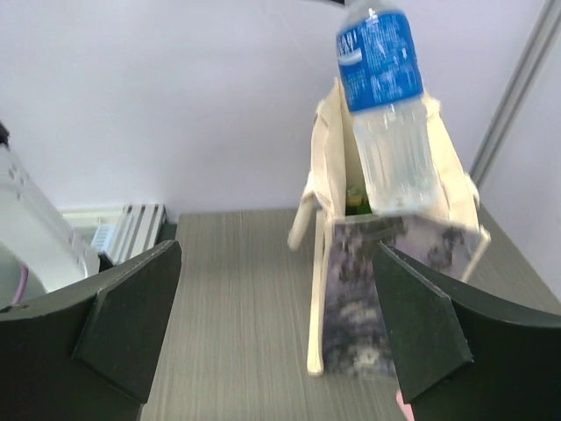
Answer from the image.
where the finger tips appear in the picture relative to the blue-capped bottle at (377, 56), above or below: below
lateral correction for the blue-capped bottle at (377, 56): right
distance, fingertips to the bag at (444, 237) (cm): 23.4
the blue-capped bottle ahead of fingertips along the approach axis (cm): 18.9
